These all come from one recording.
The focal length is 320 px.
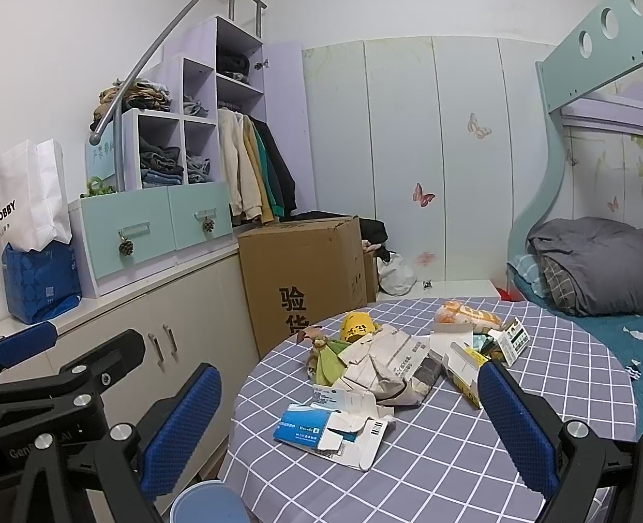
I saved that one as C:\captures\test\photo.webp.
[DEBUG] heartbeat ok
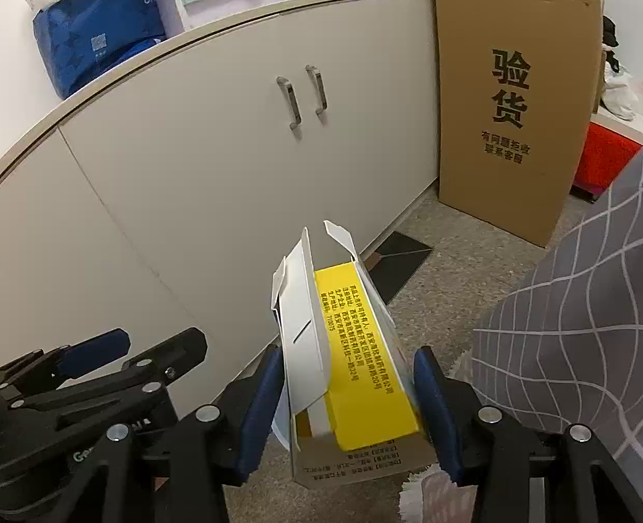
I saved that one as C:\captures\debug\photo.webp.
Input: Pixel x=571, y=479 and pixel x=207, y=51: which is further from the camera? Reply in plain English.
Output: Pixel x=207, y=51 lies farther out.
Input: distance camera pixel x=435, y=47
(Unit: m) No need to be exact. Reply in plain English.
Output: 0.73 m.
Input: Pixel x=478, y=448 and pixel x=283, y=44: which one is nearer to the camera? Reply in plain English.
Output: Should be pixel x=478, y=448.
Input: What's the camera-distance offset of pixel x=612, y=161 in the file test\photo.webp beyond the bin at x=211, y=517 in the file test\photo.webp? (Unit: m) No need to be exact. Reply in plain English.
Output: It's 0.54 m farther away.
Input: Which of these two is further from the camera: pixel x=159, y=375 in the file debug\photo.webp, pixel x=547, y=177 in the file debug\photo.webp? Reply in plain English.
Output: Pixel x=547, y=177 in the file debug\photo.webp sits farther back.
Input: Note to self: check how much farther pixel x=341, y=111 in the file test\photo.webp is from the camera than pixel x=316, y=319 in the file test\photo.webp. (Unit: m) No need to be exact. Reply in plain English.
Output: About 0.45 m further away.
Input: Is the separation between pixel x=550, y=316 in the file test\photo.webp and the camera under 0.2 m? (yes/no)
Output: No.
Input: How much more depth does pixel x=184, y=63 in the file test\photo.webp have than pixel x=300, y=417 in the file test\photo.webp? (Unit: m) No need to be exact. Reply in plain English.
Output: Roughly 0.80 m farther from the camera.
